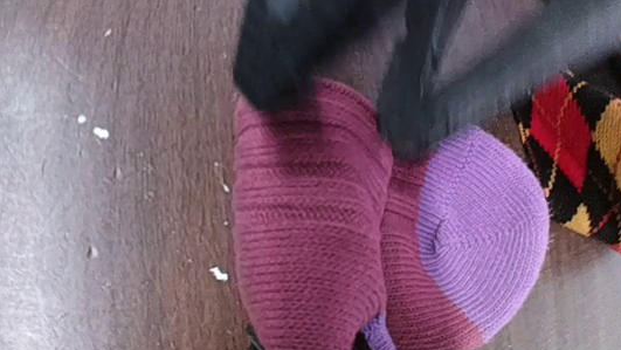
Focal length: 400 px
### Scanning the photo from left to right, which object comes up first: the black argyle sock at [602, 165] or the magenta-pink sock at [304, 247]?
The magenta-pink sock

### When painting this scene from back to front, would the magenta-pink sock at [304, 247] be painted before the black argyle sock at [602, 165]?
No

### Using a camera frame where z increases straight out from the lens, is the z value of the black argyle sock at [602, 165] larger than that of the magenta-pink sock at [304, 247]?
Yes

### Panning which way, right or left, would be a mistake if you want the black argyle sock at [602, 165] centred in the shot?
Left

